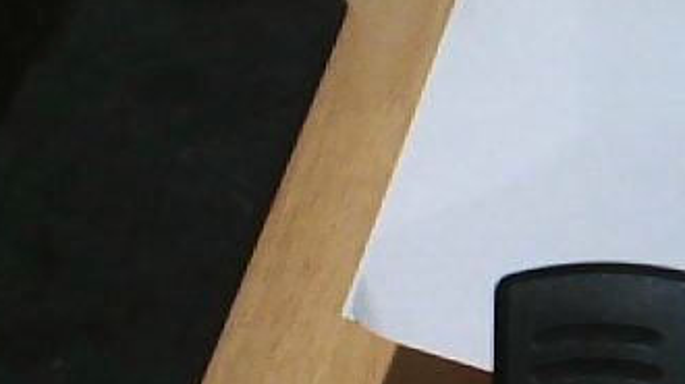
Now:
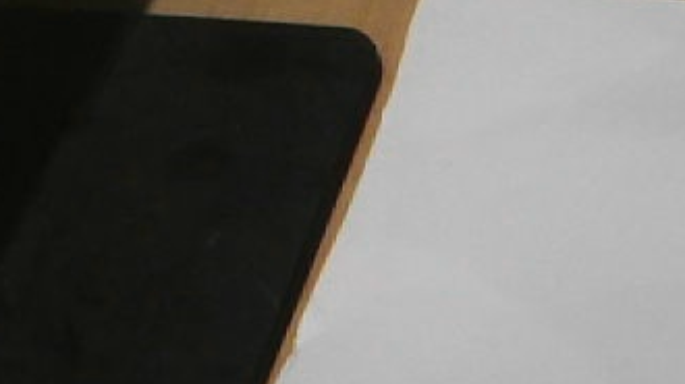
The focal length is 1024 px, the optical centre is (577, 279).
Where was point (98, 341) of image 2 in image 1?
[72, 248]
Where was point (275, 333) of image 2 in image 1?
[250, 235]
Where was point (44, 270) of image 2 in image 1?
[15, 185]
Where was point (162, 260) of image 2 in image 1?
[136, 173]
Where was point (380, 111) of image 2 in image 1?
[347, 40]
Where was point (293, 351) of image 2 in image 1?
[267, 255]
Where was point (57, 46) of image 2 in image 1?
out of view
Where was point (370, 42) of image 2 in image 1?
out of view
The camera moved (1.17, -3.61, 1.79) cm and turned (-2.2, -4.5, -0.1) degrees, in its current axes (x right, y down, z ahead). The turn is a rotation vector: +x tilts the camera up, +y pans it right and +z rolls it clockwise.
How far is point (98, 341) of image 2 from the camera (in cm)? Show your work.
Same point in image 1: (72, 248)
Lens distortion: small
With the camera's turn undone = (72, 248) rotated by (2.2, 4.5, 0.1) degrees = (168, 210)
Disparity in y = 210 - 341 = -131 px
Pixels from centre = 210 - 279 = -69 px
Depth = (focal length * move down - pixels from centre * move ahead) / disparity = (1024 * (-3.61) - (-69) * 1.79) / (-131) = (-3696.64 - (-123.51)) / (-131) = -3573.13 / (-131) = 27.3 cm
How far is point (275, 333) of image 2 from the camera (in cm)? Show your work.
Same point in image 1: (250, 235)
Lens distortion: small
With the camera's turn undone = (250, 235) rotated by (2.2, 4.5, 0.1) degrees = (336, 196)
Disparity in y = 196 - 333 = -137 px
Pixels from centre = 196 - 279 = -83 px
Depth = (focal length * move down - pixels from centre * move ahead) / disparity = (1024 * (-3.61) - (-83) * 1.79) / (-137) = (-3696.64 - (-148.57)) / (-137) = -3548.07 / (-137) = 25.9 cm
